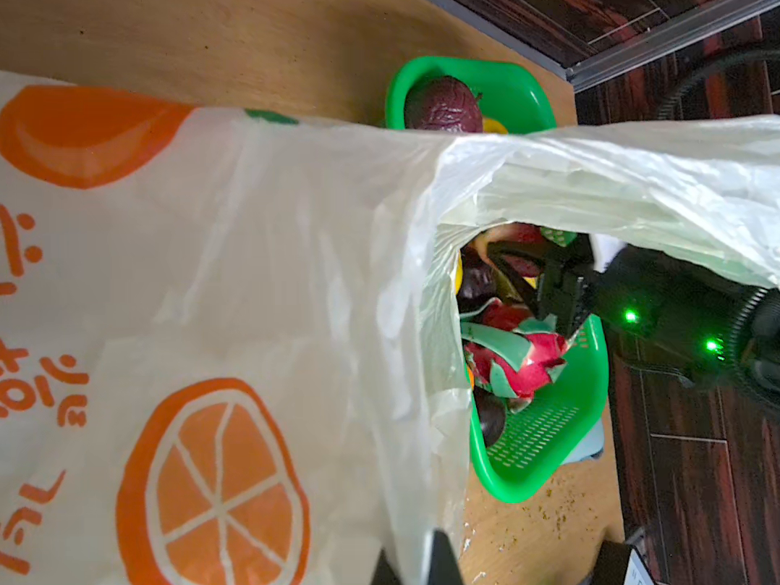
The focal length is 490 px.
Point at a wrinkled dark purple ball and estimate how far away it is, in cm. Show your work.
Position in the image: (441, 102)
Opposite edges: (405, 104), (478, 104)
Apparent size = 478 - 405 = 73 px
Physical size ≈ 6.0 cm
Distance from the camera = focal length * physical size / apparent size = 490 * 6.0 / 73 = 40.3 cm
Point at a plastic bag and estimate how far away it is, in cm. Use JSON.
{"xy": [17, 503], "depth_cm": 16.0}
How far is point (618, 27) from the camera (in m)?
0.739
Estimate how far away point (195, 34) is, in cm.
37.3
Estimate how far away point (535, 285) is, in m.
0.434
